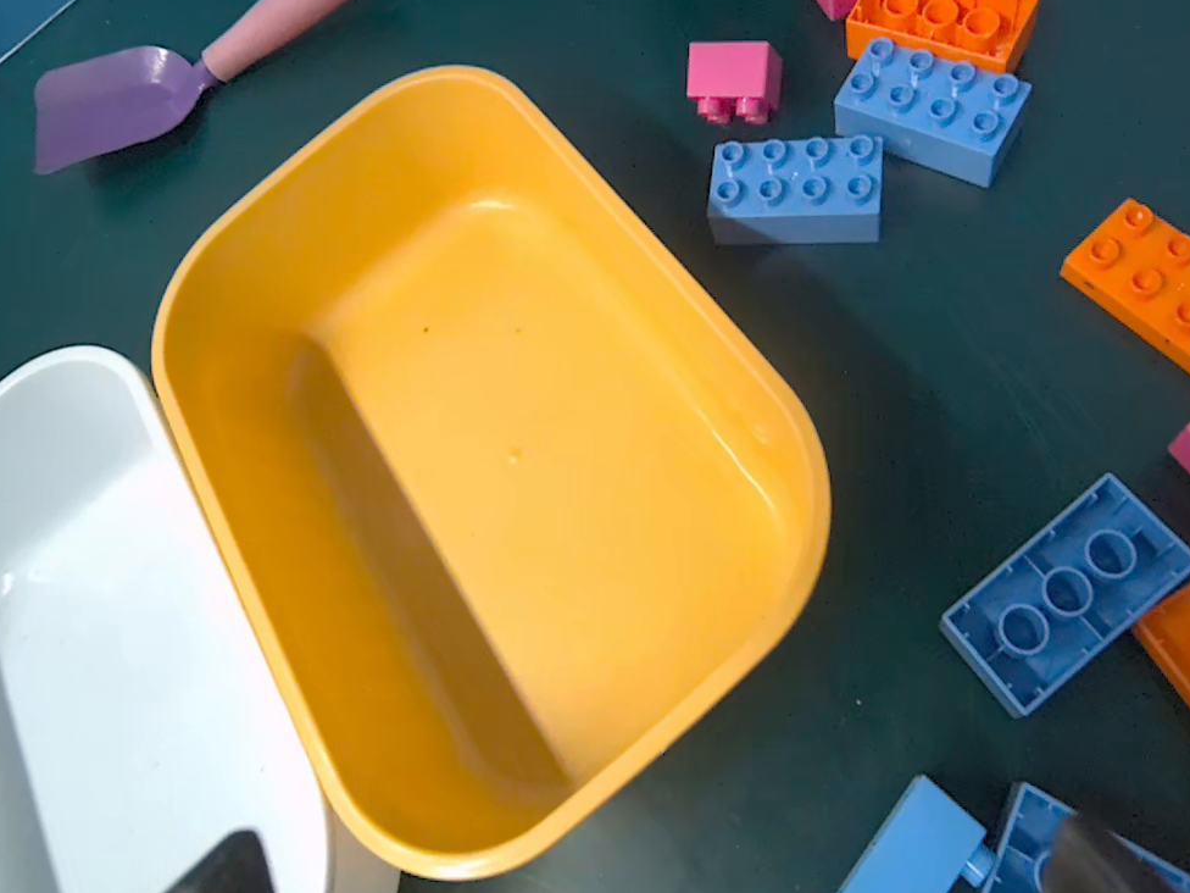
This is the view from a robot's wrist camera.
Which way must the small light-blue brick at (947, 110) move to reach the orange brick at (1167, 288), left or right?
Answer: Right
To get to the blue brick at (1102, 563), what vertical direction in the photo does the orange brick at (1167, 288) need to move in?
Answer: Down
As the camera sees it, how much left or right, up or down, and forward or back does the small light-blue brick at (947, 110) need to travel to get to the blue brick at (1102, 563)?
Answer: Right 0.022 m / down 0.144 m / back 0.063 m
